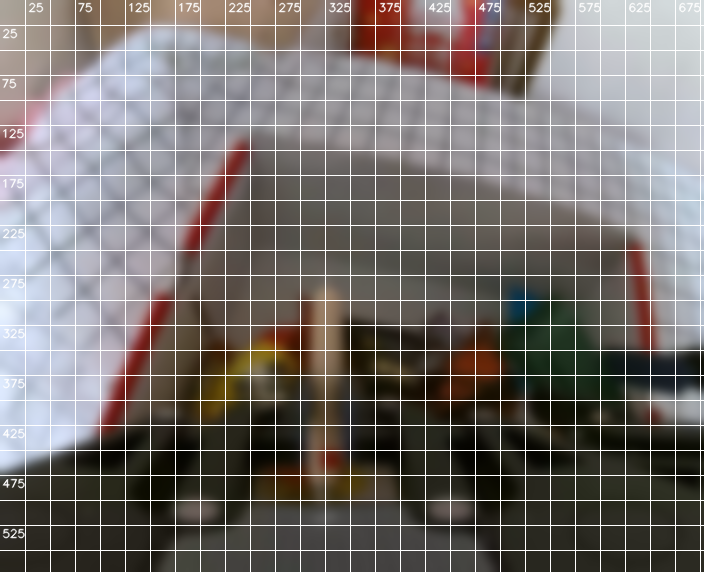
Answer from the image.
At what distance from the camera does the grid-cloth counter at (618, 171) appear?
Around 45.3 cm.
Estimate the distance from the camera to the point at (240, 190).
Around 26.6 cm.
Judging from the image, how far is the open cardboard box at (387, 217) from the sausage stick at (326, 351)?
Around 16.5 cm.
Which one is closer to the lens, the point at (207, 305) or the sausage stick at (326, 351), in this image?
The sausage stick at (326, 351).
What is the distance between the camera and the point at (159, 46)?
Around 42.5 cm.
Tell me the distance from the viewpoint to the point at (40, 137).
Around 35.6 cm.
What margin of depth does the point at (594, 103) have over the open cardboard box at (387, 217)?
Around 73.6 cm.
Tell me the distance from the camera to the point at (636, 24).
Around 79.2 cm.
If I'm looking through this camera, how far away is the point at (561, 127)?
Around 48.2 cm.
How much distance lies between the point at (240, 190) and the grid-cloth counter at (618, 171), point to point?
Around 45.4 cm.
